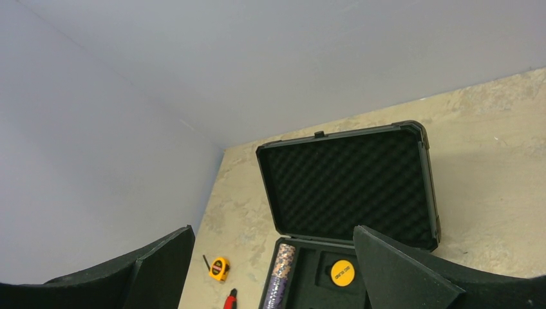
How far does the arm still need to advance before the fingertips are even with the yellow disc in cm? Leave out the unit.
16.2
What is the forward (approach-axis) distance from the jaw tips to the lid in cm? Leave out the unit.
27.1
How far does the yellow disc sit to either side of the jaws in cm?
right by 12.7
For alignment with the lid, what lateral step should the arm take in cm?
right by 13.5
